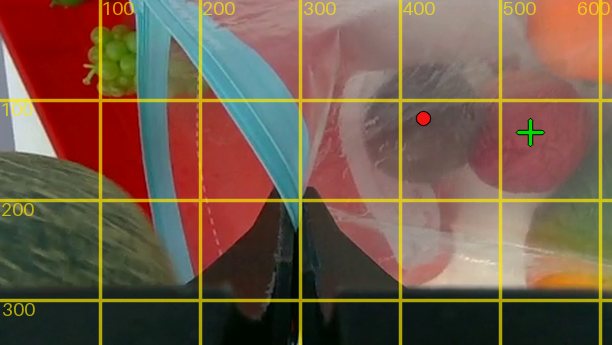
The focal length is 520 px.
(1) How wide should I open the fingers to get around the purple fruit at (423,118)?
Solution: 3.0 inches
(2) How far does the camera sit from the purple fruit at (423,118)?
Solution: 13.0 inches
